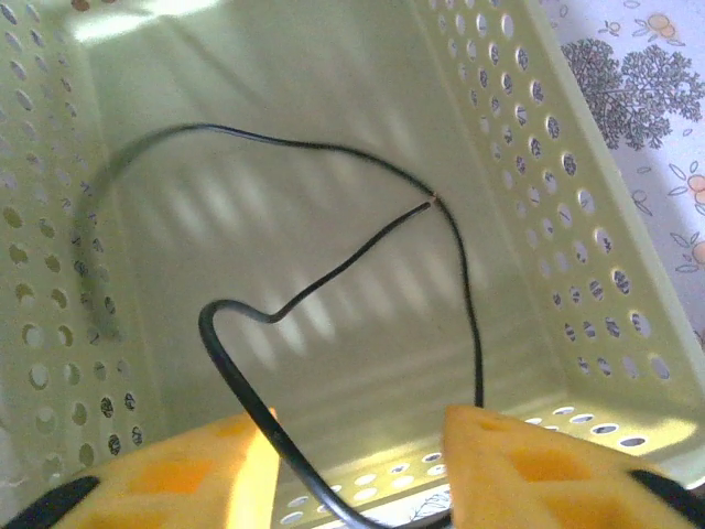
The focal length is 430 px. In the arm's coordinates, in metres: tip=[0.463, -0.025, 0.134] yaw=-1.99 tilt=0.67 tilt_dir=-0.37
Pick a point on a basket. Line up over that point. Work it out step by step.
Basket: pixel (456, 88)
Going straight down, the gripper lands at: (369, 395)
Gap right in the image ≈ 0.051 m
Gap up in the image ≈ 0.152 m
Image right, in the arm's axes = (cos(yaw), sin(yaw)) = (cos(-1.99), sin(-1.99)) = (-0.407, -0.913)
Image up, in the arm's axes = (-sin(yaw), cos(yaw)) = (0.913, -0.407)
Move = gap right × image right + gap up × image up = 0.051 × (-0.407, -0.913) + 0.152 × (0.913, -0.407) = (0.118, -0.108) m
Goal = tip + move = (0.463, -0.025) + (0.118, -0.108) = (0.581, -0.133) m
Distance to move = √(0.118² + (-0.108)²) = 0.160 m
Lined up before the move (within 0.02 m)? 0.160 ≥ 0.02, so no
